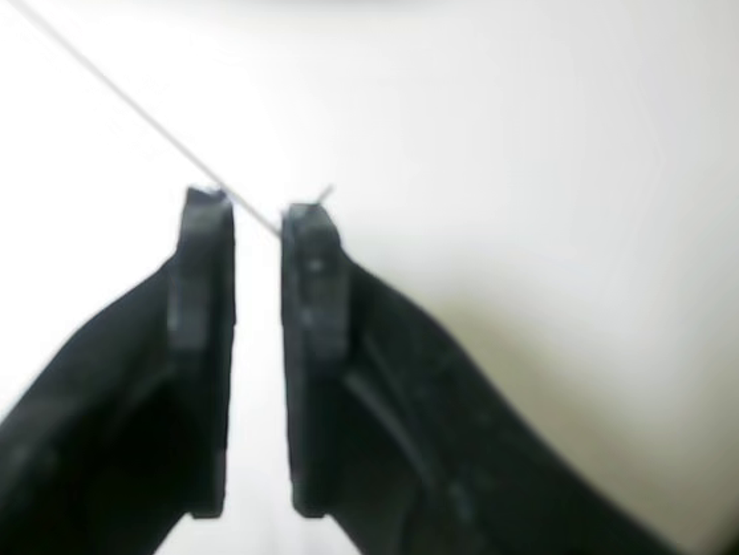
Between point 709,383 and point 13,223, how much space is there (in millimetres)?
185

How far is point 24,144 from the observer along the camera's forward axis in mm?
189

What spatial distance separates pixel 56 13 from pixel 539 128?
0.431 ft

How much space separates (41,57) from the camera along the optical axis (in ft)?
0.620

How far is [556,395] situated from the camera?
0.189m

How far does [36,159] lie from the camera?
7.43 inches

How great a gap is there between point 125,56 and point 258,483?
0.120 m

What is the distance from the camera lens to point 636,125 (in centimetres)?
19.0

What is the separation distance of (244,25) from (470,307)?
0.308ft

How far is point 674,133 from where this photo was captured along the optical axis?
0.190 m

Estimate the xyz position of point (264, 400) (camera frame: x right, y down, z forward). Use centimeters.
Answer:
(-2.8, 3.3, 18.8)

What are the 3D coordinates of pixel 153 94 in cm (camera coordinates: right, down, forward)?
(-5.8, -4.9, 18.9)

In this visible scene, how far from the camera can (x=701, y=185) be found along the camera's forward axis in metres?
0.190

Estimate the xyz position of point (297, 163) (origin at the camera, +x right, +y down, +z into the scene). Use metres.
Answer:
(-0.019, -0.029, 0.189)

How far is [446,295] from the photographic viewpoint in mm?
189

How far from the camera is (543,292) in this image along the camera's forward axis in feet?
0.620

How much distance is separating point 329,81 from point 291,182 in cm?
2.8

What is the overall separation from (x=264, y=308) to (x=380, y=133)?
54 millimetres
